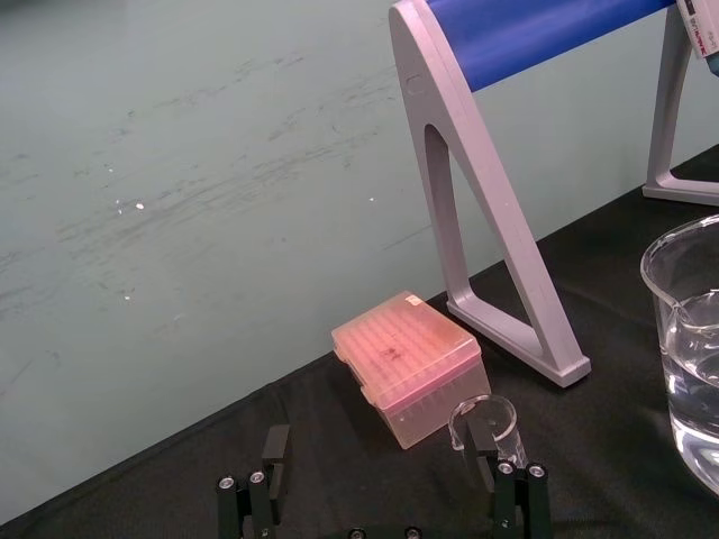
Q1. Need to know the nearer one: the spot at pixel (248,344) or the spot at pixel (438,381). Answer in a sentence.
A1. Pretty sure it's the spot at pixel (438,381).

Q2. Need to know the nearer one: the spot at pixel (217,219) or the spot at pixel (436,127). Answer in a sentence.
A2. Pretty sure it's the spot at pixel (436,127).

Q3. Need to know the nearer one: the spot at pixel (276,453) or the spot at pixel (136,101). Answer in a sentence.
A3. Pretty sure it's the spot at pixel (276,453).

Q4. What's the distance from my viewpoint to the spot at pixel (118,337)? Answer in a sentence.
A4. It's about 65.0 centimetres away.

